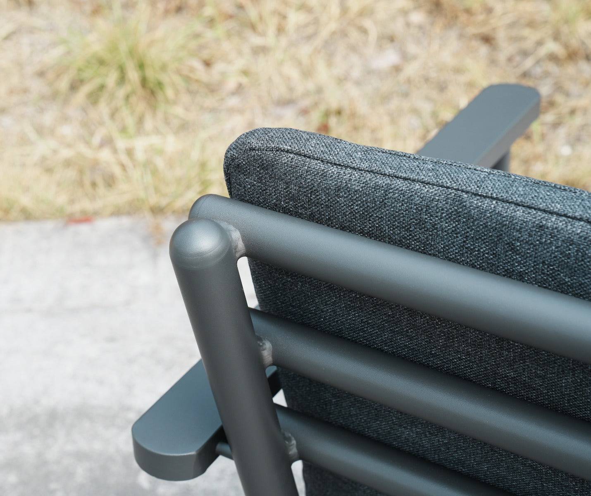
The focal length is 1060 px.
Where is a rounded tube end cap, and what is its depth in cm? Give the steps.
Pixel: (198, 243)
Edge pixels: (170, 252), (229, 236)
Span in the image = √((229 − 170)² + (252 − 236)²) = 61 px
True span ≈ 4.0 cm
Depth = focal length × true span ÷ span in the image = 1060 × 4.0 ÷ 61 = 69.5 cm
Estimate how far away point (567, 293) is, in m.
0.662
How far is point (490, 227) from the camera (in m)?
0.667
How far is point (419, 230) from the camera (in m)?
0.690
